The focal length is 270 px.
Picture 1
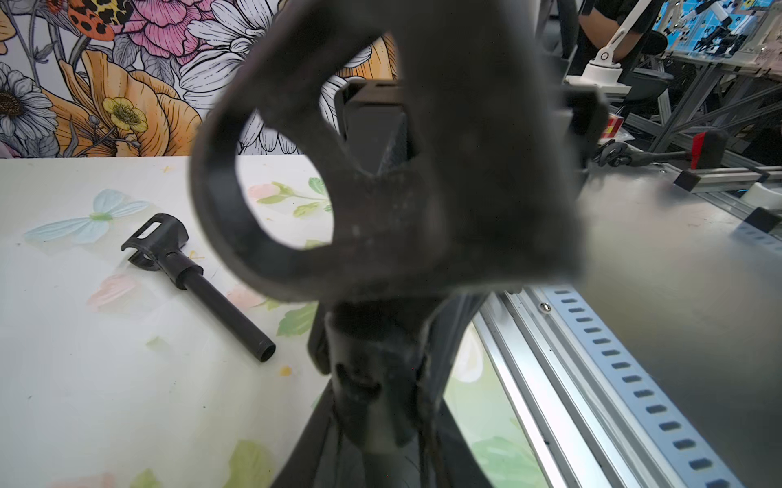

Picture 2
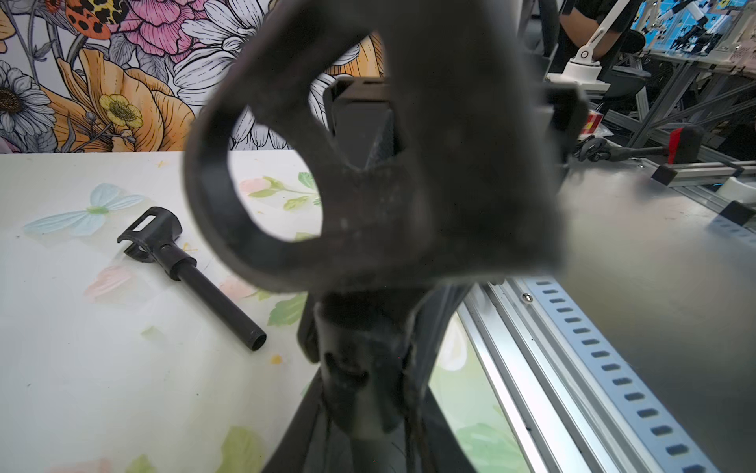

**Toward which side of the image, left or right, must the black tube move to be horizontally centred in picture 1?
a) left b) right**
b)

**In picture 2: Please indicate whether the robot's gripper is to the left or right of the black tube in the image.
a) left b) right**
b)

